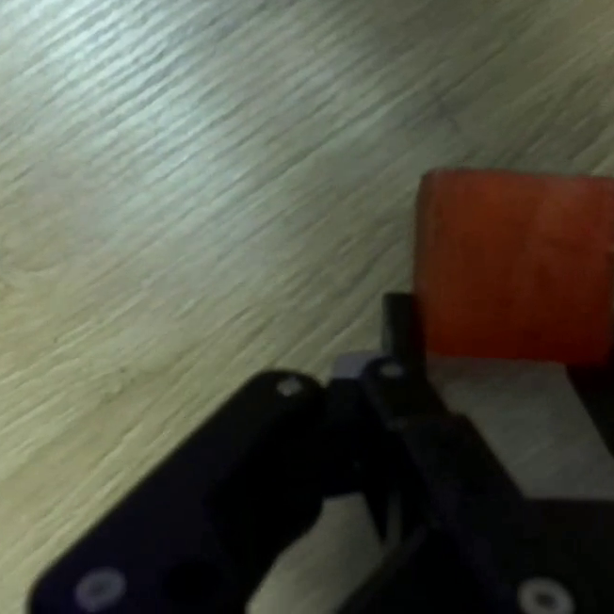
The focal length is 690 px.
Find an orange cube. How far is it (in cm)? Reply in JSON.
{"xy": [516, 243], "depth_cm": 14.3}
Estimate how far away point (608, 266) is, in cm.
14.3
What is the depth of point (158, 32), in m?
0.178
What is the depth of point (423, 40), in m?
0.184
